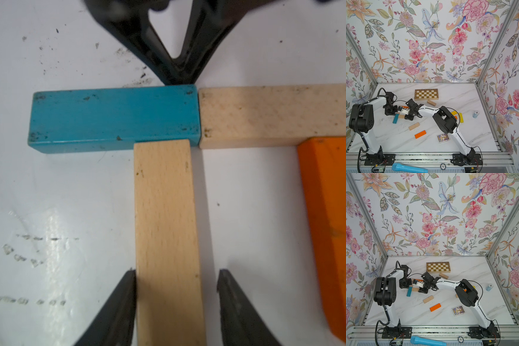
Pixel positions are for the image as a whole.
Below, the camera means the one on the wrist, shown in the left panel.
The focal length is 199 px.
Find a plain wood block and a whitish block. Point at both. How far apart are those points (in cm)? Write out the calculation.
Plain wood block: at (167, 240), depth ≈ 9.2 cm
Whitish block: at (279, 115), depth ≈ 10.7 cm
Offset in the image plane ≈ 8.3 cm
Depth offset = 10.7 - 9.2 = 1.5 cm
Total distance = √(offset in the image plane² + depth offset²) = √(8.3² + 1.5²) = 8.4 cm
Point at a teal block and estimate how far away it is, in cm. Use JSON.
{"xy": [113, 118], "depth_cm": 10.4}
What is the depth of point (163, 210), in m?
0.095
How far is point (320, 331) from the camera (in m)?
0.096
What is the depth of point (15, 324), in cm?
9.4
